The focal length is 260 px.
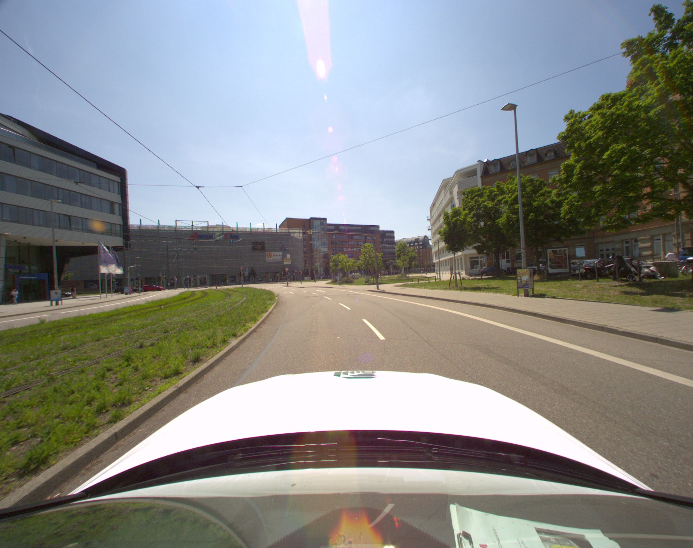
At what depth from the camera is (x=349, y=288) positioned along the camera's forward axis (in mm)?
33019

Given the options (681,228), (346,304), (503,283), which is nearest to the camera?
(346,304)

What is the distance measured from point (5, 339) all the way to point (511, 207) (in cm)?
2909

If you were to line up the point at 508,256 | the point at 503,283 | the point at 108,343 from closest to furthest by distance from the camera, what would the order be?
the point at 108,343
the point at 503,283
the point at 508,256

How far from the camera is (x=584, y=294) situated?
1105 centimetres

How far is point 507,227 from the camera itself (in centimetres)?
2172

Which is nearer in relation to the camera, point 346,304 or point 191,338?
point 191,338

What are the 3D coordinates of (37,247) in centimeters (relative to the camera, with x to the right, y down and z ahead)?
(-4847, -382, 4008)

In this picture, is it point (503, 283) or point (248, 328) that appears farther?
point (503, 283)

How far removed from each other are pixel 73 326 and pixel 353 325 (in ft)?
35.9

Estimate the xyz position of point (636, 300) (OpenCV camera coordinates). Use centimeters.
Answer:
(949, 92, 861)

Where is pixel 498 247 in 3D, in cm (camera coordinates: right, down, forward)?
(1686, -276, 2972)

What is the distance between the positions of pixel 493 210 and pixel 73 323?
3442cm

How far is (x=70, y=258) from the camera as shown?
42112mm

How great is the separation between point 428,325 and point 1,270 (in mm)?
50213

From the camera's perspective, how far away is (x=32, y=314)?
16.4 metres

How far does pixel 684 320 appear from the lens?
19.6 feet

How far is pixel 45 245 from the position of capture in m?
38.7

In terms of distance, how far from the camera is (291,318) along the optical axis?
10081 millimetres

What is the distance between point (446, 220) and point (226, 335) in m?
17.5

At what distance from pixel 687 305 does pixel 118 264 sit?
50.6 m

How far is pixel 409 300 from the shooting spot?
15.5 meters

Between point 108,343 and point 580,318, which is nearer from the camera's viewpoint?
point 108,343
